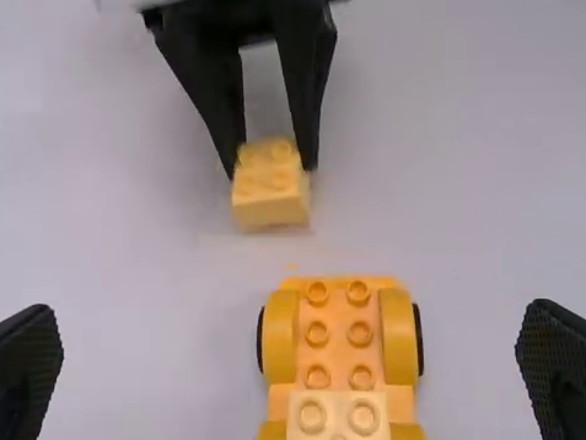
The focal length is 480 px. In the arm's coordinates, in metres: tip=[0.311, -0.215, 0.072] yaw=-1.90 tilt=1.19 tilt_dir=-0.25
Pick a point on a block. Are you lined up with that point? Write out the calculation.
Block: at (270, 188)
Spot straight below the gripper: (336, 416)
Gap right in the image ≈ -0.023 m
Gap up in the image ≈ 0.095 m
Image right, in the arm's axes = (cos(yaw), sin(yaw)) = (cos(-1.90), sin(-1.90)) = (-0.323, -0.946)
Image up, in the arm's axes = (-sin(yaw), cos(yaw)) = (0.946, -0.323)
Move = gap right × image right + gap up × image up = -0.023 × (-0.323, -0.946) + 0.095 × (0.946, -0.323) = (0.097, -0.009) m
New position = tip + move = (0.311, -0.215) + (0.097, -0.009) = (0.408, -0.224) m
Length of the move = √(0.097² + (-0.009)²) = 0.097 m
Lined up (within 0.02 m)? 0.097 ≥ 0.02, so no
